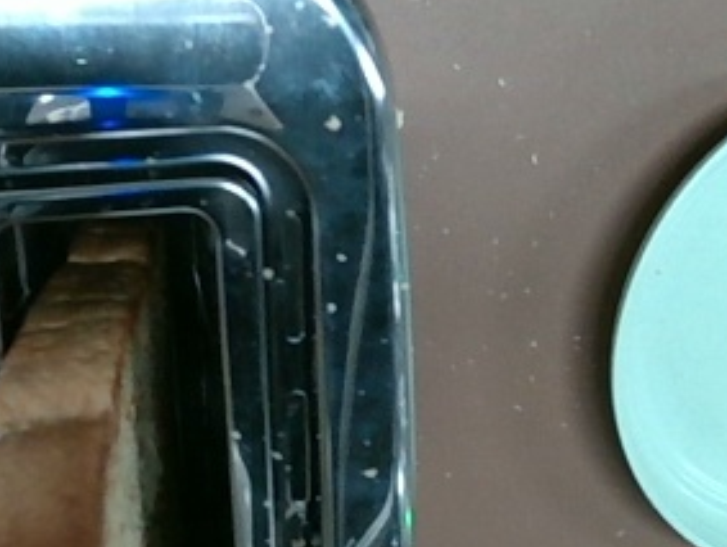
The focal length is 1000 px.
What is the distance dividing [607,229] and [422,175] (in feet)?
0.237

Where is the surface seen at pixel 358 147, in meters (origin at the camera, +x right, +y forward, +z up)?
(-0.001, 0.159, 0.020)

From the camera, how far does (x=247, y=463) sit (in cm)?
17.0

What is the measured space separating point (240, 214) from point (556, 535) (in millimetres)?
286

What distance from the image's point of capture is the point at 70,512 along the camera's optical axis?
5.05 inches

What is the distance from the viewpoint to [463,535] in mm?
396

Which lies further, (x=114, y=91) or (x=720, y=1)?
(x=720, y=1)

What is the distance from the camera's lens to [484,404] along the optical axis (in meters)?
0.382

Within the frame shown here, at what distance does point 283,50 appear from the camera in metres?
0.153

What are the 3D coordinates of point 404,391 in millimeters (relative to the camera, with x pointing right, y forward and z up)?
(7, 174, -21)

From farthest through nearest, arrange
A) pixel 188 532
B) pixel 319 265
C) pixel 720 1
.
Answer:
pixel 720 1
pixel 188 532
pixel 319 265

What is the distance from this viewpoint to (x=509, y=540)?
0.400 metres

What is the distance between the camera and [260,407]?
6.60 inches

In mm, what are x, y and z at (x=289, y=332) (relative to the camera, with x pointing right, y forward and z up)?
(-13, 165, -10)

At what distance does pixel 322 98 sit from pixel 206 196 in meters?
0.024

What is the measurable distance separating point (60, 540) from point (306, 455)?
0.055 meters

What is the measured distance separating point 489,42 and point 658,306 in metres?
0.114

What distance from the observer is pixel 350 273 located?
0.164 metres

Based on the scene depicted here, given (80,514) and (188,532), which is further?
(188,532)

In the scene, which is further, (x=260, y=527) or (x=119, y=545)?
(x=260, y=527)

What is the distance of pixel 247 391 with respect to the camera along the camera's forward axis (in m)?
0.167

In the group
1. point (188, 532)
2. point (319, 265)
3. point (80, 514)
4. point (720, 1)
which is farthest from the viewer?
point (720, 1)

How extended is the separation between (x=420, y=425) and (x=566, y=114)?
0.124 metres
